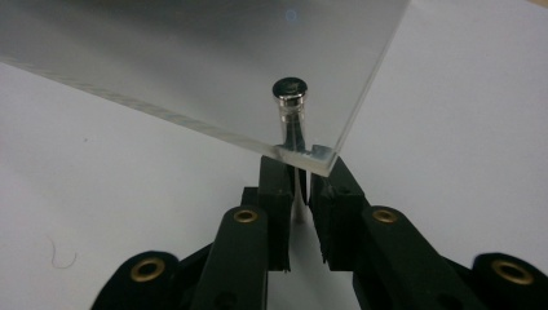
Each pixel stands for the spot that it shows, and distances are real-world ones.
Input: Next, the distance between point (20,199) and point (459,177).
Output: approximately 7.7 in
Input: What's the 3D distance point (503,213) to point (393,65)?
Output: approximately 4.0 in
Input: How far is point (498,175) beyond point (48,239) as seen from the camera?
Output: approximately 1.1 in
